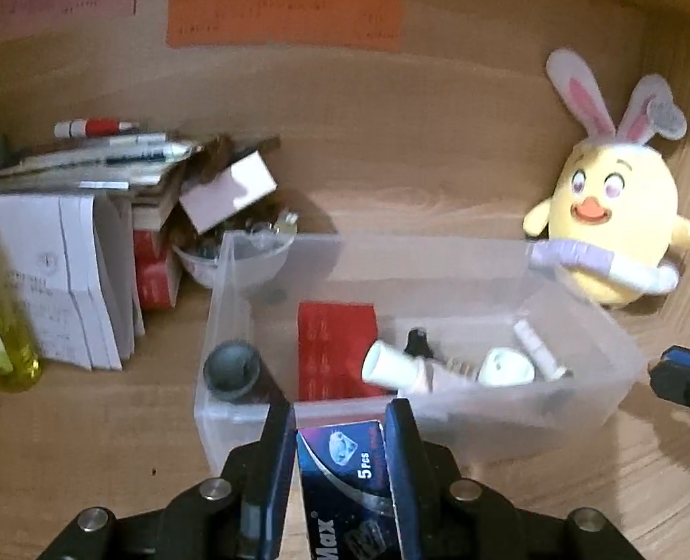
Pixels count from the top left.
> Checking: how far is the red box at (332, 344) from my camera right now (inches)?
~10.7 inches
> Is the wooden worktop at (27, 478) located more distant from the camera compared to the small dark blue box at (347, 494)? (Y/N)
Y
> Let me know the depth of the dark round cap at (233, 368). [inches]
~6.3 inches
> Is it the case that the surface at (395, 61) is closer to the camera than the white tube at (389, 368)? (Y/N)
N
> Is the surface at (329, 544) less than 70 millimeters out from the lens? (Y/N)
N
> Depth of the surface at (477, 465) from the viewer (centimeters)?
~22.4 centimeters
